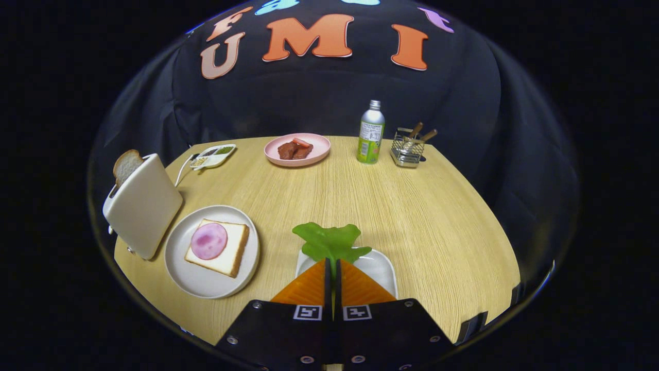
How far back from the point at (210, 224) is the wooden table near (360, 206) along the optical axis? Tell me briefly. Roughly 10.1 centimeters farther from the camera.
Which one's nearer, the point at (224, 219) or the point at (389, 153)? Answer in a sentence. The point at (224, 219) is closest.
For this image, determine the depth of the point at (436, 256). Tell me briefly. 23.4 centimeters or so.
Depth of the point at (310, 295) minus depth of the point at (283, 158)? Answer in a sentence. I'd say -35.9 centimeters.
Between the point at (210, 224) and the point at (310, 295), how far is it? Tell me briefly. Looks like 25.9 centimeters.
